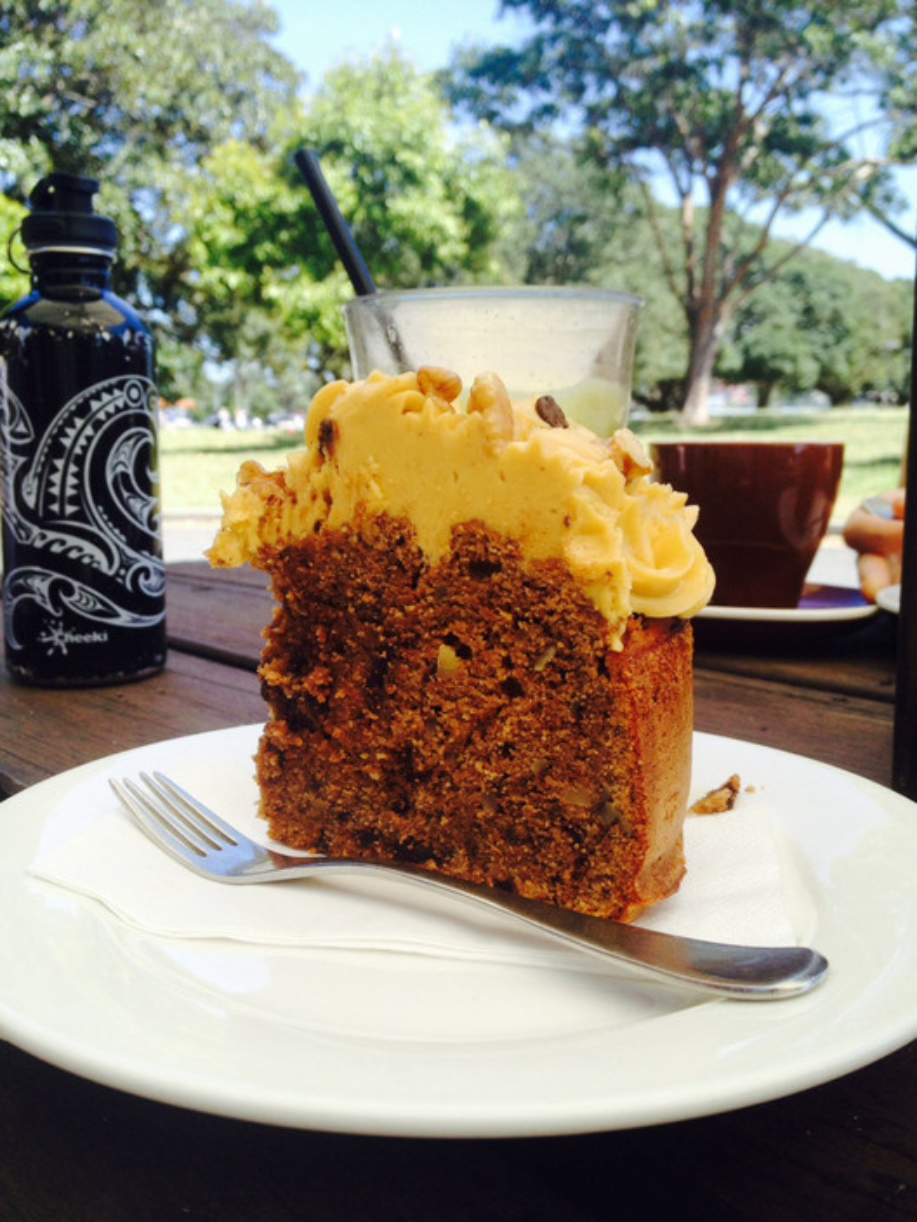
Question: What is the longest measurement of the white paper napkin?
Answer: Roughly 192 mm

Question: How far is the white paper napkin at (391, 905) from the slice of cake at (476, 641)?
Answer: Roughly 82 mm

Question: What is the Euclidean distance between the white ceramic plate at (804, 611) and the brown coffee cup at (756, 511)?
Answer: Roughly 52 mm

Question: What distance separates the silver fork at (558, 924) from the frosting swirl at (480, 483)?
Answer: Roughly 128 mm

